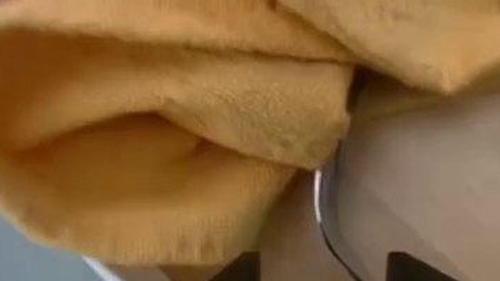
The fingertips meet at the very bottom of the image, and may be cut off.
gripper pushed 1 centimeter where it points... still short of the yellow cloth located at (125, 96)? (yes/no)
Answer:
yes
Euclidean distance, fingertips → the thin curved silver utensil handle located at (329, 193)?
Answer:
5.9 centimeters.
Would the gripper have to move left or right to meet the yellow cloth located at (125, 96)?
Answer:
The answer is left.
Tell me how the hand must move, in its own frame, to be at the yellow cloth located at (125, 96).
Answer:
Move the gripper 5.2 centimeters left, 3.9 centimeters up and 2.6 centimeters forward.
